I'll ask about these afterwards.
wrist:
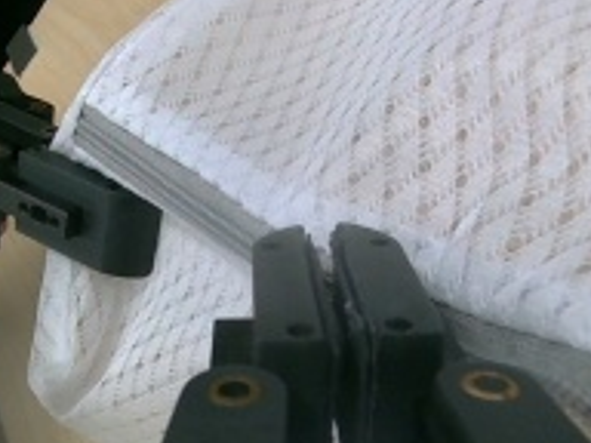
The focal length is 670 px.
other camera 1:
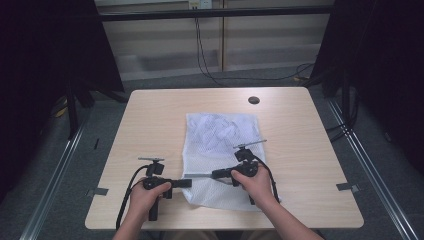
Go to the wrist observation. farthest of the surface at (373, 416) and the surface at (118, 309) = The surface at (118, 309).
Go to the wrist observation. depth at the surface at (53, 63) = 39.2 centimetres.
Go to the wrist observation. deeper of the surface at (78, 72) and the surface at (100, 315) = The surface at (78, 72).
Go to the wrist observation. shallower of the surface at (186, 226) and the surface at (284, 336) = The surface at (284, 336).
